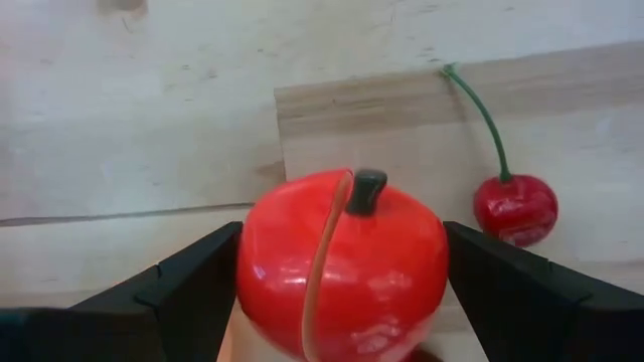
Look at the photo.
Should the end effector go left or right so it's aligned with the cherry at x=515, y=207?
Right

